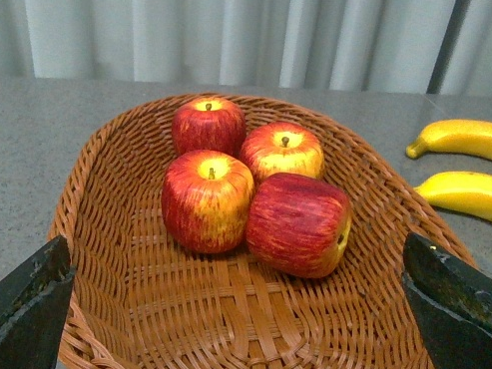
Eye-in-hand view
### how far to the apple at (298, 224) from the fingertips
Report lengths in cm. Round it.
15 cm.

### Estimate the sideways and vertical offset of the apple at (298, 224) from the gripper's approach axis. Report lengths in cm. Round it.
Right 6 cm, down 9 cm.

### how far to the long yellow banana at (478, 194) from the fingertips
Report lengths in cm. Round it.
35 cm.

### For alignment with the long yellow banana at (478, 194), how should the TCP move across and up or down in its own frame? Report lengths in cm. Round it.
Right 24 cm, down 13 cm.

